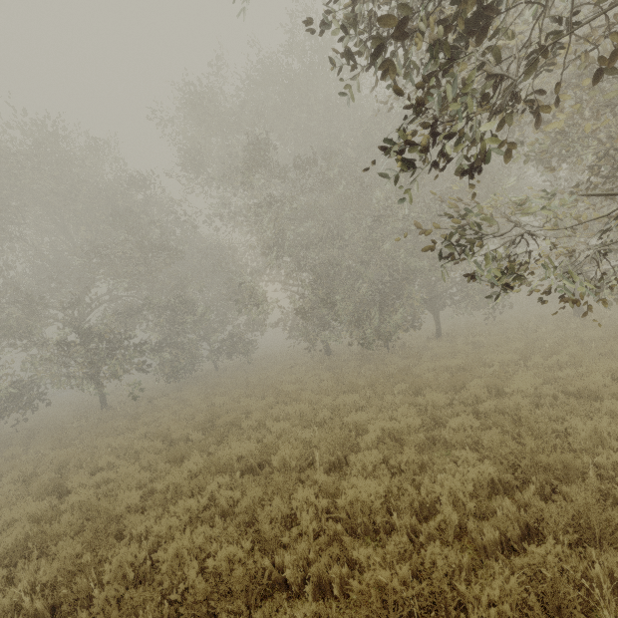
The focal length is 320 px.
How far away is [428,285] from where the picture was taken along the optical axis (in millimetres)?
17655

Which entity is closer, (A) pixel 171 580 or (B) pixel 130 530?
(A) pixel 171 580

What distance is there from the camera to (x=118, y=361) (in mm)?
14750

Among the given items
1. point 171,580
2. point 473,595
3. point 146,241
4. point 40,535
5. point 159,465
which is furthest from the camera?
point 146,241

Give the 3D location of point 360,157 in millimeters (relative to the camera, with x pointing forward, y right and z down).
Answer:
(16252, 2609, -7695)

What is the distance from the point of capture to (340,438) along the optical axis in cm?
720

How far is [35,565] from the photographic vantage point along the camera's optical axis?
5.27m

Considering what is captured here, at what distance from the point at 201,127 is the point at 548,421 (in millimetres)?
19210

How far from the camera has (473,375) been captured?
10608 mm

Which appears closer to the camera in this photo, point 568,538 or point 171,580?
point 568,538

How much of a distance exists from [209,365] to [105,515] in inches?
1100

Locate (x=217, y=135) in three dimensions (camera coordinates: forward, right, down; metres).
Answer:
(16.67, -4.80, -9.14)

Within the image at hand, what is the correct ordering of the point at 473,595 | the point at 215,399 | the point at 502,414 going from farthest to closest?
the point at 215,399
the point at 502,414
the point at 473,595

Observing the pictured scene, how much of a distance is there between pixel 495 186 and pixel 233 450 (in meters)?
14.0

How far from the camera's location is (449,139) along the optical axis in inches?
121

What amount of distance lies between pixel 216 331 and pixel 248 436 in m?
15.1

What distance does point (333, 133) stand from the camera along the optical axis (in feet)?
59.0

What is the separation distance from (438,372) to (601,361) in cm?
426

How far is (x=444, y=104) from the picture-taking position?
321 cm

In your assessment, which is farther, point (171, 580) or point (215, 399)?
point (215, 399)

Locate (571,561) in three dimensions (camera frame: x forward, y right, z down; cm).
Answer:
(325, 265, 255)

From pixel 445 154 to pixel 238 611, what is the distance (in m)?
5.50

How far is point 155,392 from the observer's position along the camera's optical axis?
21527 mm
